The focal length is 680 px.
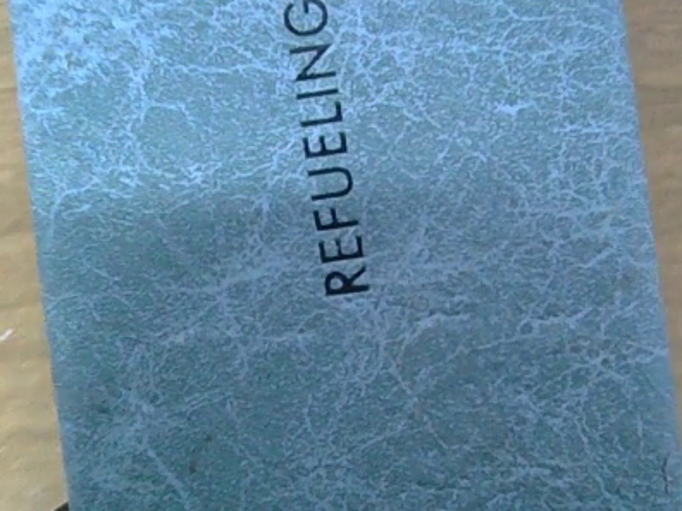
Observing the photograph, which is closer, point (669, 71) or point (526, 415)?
point (526, 415)

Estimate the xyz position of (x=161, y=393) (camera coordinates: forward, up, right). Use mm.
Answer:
(70, -14, -18)

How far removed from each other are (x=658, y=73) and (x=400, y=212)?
64 mm

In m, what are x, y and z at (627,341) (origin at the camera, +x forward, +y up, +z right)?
(0.066, -0.009, 0.029)

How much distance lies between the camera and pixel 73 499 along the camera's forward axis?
0.070 metres

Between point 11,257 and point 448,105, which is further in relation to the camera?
point 11,257

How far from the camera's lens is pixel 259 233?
0.228 ft

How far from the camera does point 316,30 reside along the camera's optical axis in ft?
0.229

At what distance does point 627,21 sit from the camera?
0.352 feet

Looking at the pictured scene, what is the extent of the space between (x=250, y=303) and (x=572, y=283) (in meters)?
0.033

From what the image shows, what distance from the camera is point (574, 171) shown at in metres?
0.067

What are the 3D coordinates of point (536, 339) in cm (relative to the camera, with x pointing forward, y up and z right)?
(6.7, -0.9, 2.0)

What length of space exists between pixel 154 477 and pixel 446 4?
0.057m

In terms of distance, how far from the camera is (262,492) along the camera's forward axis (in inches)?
2.69

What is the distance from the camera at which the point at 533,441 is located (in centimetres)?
6.6

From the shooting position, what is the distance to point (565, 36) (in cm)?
6.8

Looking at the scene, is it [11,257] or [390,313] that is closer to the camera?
[390,313]

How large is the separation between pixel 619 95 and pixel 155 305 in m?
0.052

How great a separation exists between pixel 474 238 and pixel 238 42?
0.103ft

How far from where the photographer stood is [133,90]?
7.2 centimetres

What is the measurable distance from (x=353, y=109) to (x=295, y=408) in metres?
0.031
